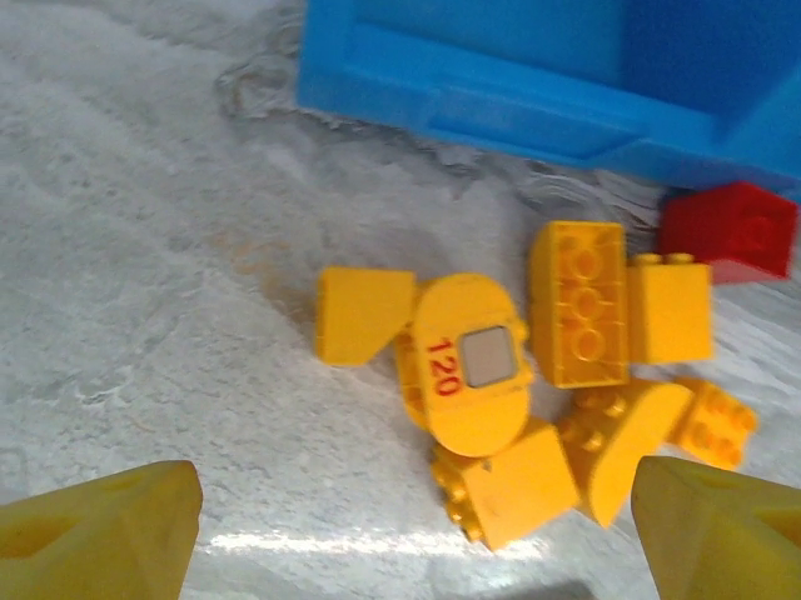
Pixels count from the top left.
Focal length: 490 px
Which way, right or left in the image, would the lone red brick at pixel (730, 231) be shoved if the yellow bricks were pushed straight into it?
right
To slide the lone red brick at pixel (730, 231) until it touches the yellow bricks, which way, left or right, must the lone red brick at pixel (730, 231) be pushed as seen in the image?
left
